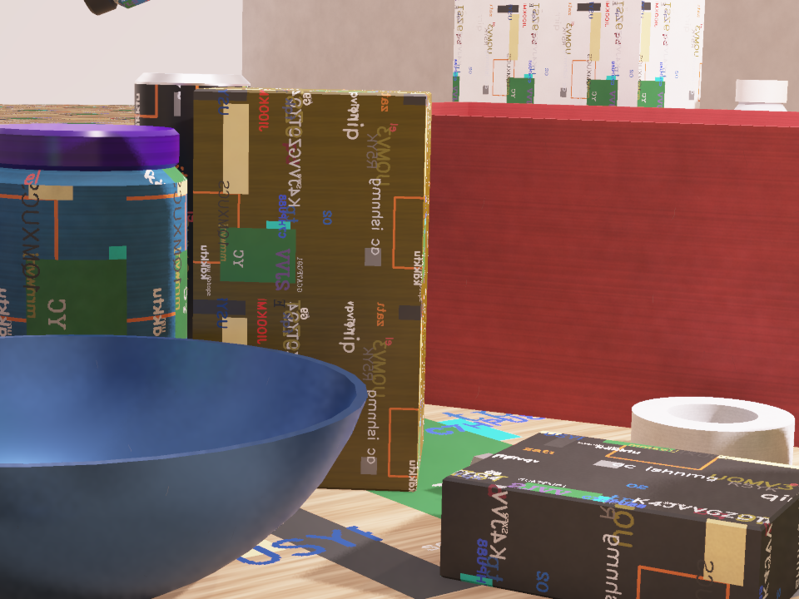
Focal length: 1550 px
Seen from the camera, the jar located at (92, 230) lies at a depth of 575 millimeters.
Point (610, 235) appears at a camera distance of 606 millimeters.
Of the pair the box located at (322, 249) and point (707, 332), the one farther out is point (707, 332).
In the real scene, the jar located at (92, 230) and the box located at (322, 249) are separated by 116 millimeters, point to point.
